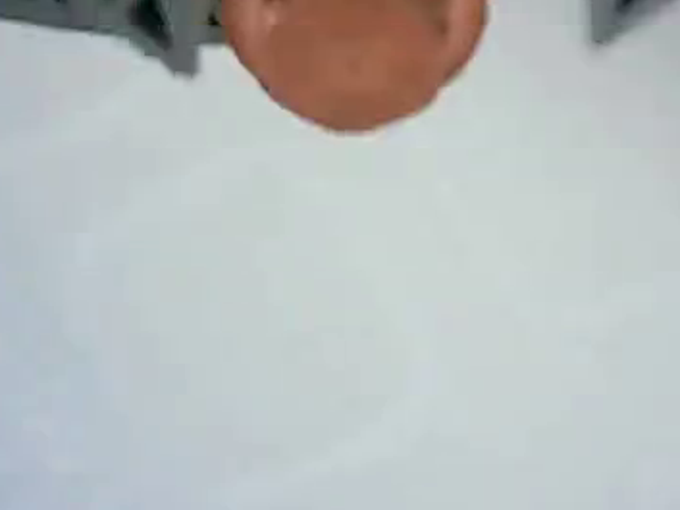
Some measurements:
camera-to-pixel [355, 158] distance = 30.1 cm
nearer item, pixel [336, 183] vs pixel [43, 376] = pixel [43, 376]
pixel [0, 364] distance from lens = 24.6 cm
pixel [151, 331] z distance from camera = 26.1 cm
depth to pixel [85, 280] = 26.2 cm
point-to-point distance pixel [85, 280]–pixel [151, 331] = 2.6 cm
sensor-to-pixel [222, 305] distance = 26.9 cm
